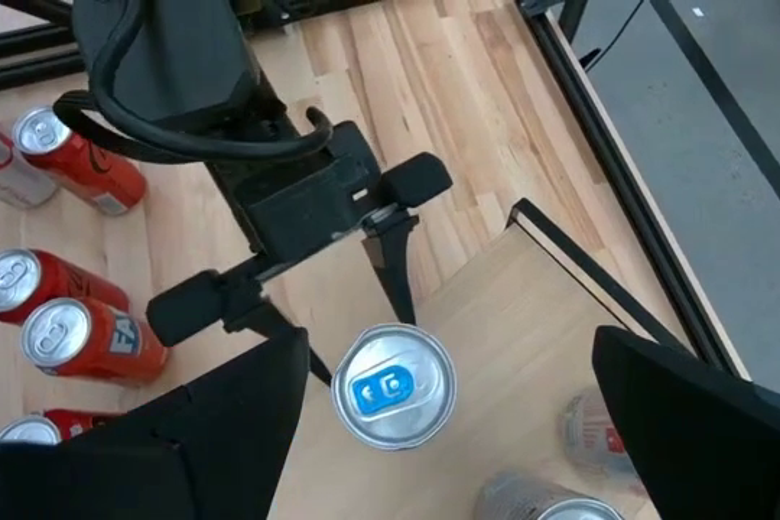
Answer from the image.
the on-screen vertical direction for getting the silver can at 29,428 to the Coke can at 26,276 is up
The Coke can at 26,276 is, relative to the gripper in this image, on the left.
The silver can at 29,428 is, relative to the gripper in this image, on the left.
